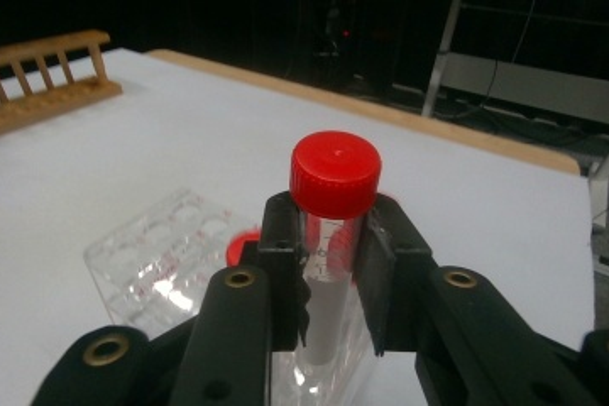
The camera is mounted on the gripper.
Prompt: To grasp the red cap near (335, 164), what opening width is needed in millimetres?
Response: 19 mm

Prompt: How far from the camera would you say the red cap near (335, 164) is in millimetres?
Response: 82 mm

